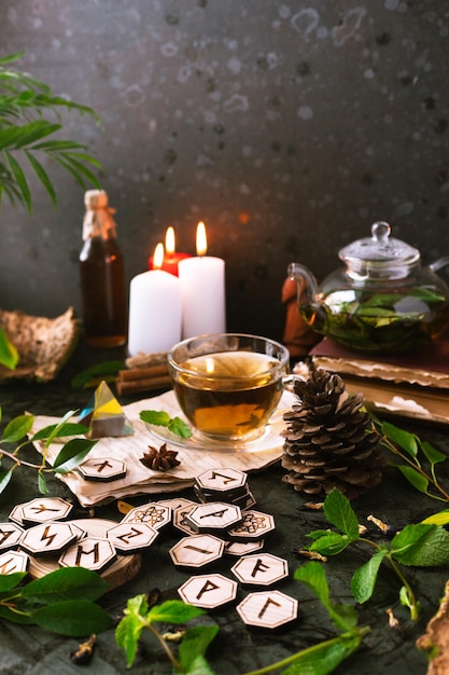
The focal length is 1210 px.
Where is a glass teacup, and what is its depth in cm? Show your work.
Location: (228, 383)
Edges: (173, 385), (282, 382)
Apparent span = sqrt((282 - 173)**2 + (385 - 382)**2) = 109 px
Physical span ~ 9.6 cm
Distance = focal length * physical span / apparent span = 1210 * 9.6 / 109 = 106.6 cm
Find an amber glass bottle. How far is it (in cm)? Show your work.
Location: (102, 275)
Edges: (96, 190), (107, 346)
Apparent span = sqrt((107 - 96)**2 + (346 - 190)**2) = 156 px
Physical span ~ 17.5 cm
Distance = focal length * physical span / apparent span = 1210 * 17.5 / 156 = 135.7 cm
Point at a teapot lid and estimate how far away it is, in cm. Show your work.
Location: (379, 250)
Edges: (339, 251), (418, 250)
Apparent span = sqrt((418 - 339)**2 + (251 - 250)**2) = 79 px
Physical span ~ 7.4 cm
Distance = focal length * physical span / apparent span = 1210 * 7.4 / 79 = 113.3 cm
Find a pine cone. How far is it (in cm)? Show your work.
Location: (330, 439)
Edges: (312, 371), (348, 498)
Apparent span = sqrt((348 - 312)**2 + (498 - 371)**2) = 132 px
Physical span ~ 10.9 cm
Distance = focal length * physical span / apparent span = 1210 * 10.9 / 132 = 99.9 cm
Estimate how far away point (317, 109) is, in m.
1.26
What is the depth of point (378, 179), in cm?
125.0
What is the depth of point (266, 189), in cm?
130.9
